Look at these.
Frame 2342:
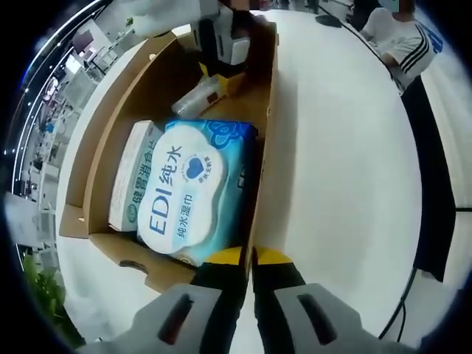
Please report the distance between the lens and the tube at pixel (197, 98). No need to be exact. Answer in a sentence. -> I'd estimate 17cm.
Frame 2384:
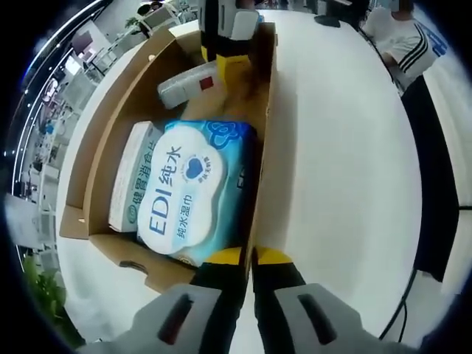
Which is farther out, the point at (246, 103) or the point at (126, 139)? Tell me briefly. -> Looks like the point at (246, 103).
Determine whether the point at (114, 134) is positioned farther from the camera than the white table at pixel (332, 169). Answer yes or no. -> No
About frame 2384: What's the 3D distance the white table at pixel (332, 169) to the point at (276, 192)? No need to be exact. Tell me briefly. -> roughly 7cm
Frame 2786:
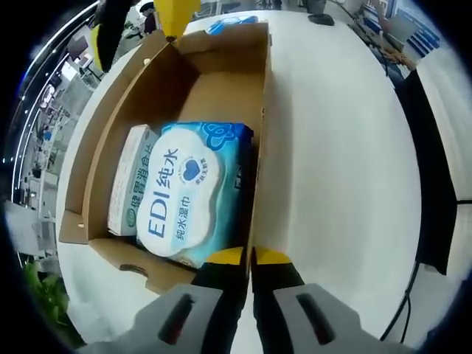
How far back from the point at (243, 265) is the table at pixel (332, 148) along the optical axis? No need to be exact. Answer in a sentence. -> I'd say 9cm.
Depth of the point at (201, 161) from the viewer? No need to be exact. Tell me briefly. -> Close to 12cm.
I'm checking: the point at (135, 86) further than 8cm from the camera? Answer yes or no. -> Yes
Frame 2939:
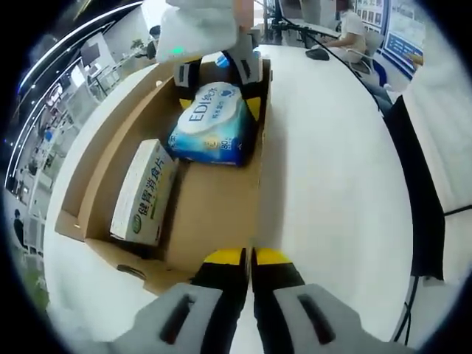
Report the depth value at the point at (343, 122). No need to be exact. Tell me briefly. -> Depth: 23cm.
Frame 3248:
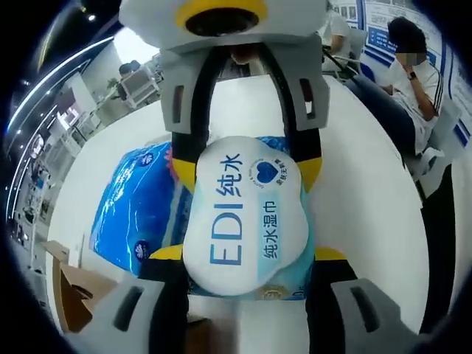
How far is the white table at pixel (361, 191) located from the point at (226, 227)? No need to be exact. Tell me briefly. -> 15cm
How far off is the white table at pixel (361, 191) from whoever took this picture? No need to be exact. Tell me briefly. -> Depth: 14cm.
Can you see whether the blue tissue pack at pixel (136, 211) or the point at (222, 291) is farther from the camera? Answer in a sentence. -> The blue tissue pack at pixel (136, 211) lies farther out.
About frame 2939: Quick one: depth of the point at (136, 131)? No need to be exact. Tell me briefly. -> 15cm.
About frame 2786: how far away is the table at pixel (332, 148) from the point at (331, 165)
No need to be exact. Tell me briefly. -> Straight line: 2cm.
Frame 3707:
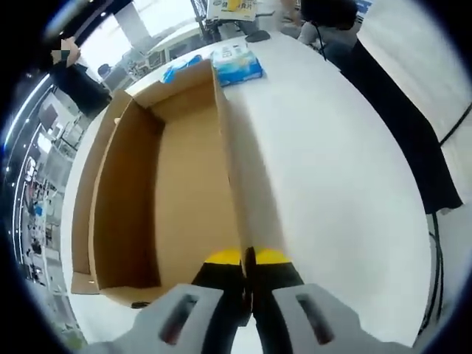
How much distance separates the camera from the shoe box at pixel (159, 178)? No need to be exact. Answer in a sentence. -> The camera is 21cm from the shoe box at pixel (159, 178).
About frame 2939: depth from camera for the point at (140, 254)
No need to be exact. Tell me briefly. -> Looks like 15cm.
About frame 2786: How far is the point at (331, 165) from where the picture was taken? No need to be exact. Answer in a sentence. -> The depth is 16cm.
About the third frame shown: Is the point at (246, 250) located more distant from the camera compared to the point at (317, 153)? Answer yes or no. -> No
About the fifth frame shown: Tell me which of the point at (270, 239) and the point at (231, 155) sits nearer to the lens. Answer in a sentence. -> The nearer one is the point at (270, 239).
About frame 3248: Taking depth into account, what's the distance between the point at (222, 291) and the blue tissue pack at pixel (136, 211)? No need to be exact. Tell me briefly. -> 9cm
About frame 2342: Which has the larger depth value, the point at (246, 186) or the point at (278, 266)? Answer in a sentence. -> It's the point at (246, 186).
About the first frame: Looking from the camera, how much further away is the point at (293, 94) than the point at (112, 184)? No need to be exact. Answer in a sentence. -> It's 7cm farther away.
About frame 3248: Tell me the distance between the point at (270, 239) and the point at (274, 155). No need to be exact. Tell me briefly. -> roughly 6cm
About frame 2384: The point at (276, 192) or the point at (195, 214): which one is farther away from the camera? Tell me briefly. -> Farther: the point at (276, 192)
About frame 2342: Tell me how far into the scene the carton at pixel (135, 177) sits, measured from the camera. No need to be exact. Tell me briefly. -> 13cm or so.
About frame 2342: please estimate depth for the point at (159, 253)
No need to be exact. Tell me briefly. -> About 11cm from the camera.
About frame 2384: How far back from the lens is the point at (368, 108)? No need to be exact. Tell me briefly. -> 17cm, roughly.
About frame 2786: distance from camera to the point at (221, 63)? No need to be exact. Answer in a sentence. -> The depth is 20cm.
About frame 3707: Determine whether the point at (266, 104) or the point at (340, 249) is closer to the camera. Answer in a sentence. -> The point at (340, 249) is closest.
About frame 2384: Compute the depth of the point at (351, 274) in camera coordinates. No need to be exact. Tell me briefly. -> Looks like 12cm.
